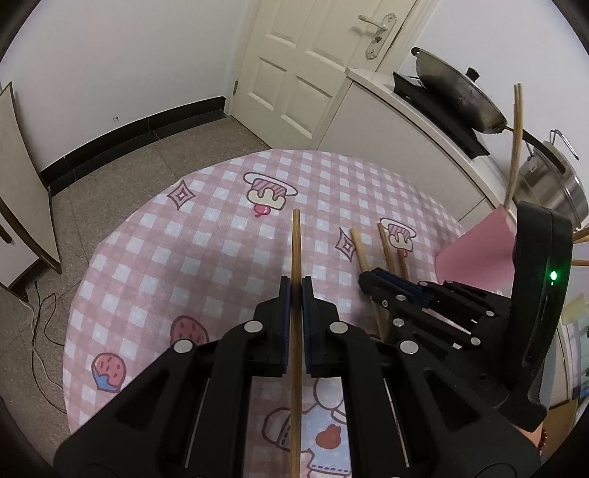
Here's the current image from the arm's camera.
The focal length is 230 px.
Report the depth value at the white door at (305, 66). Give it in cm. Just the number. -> 94.3
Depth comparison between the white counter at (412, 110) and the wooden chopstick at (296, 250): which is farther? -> white counter
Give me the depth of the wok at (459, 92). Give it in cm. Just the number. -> 35.1
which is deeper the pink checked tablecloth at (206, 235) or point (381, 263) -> point (381, 263)
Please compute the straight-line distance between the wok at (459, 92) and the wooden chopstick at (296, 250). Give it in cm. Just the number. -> 53.7
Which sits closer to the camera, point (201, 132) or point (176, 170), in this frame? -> point (176, 170)
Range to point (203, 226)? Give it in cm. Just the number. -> 16.9
